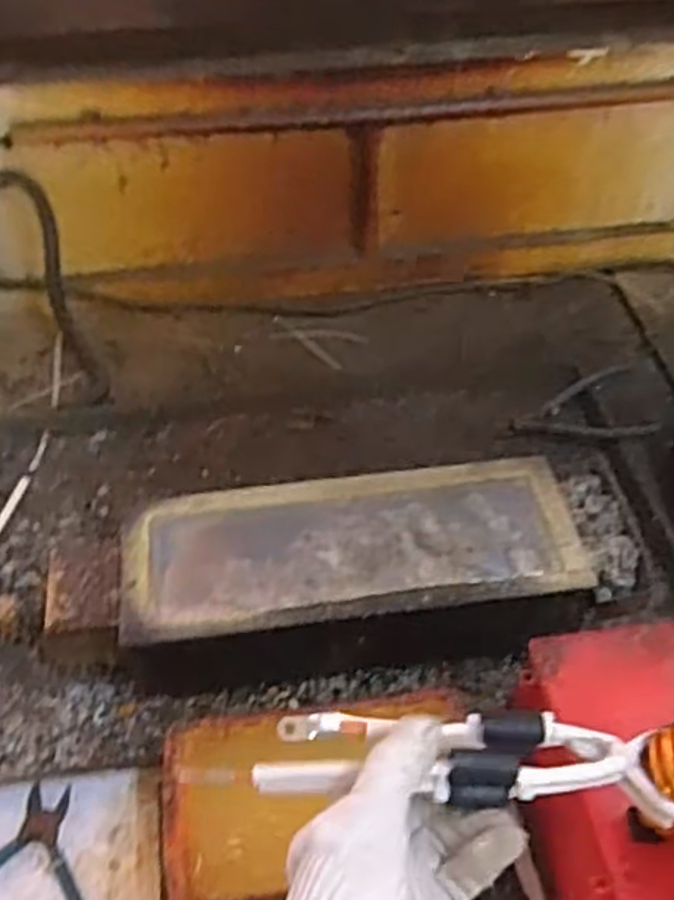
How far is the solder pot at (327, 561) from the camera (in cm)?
72.3
